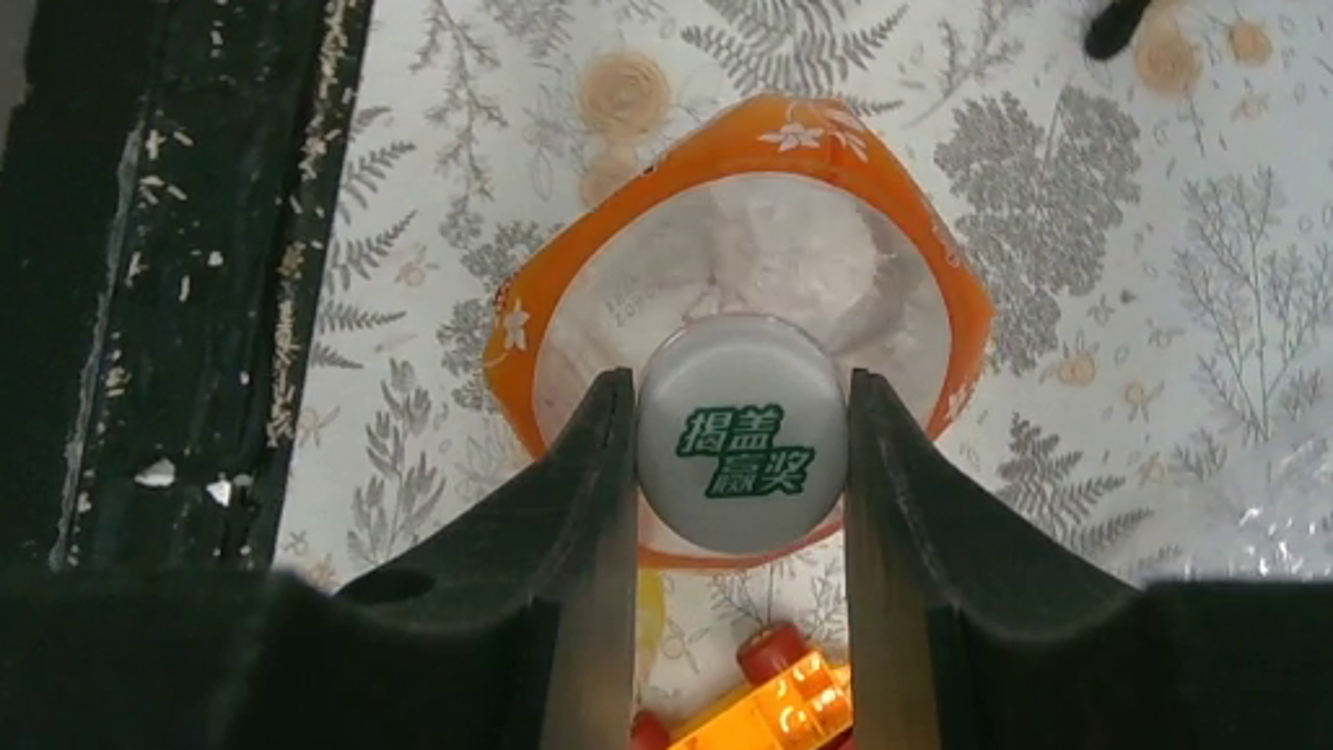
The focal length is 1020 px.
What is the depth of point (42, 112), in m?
0.433
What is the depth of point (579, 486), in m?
0.100
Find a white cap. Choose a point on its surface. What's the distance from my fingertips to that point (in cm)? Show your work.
Where the fingertips would meet: pixel (753, 397), depth: about 14.9 cm
White cap: pixel (743, 429), depth: about 13.3 cm
Forward = object depth - fingertip depth = 13.3 - 14.9 = -1.6 cm
Right of the fingertips: about -0.1 cm
Down from the fingertips: about 0.2 cm
Distance = sqrt(forward^2 + right^2 + down^2) = sqrt((-1.6)^2 + (-0.1)^2 + 0.2^2) = 1.6 cm
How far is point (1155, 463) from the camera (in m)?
0.430
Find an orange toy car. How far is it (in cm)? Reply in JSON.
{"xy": [794, 720], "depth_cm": 39.3}
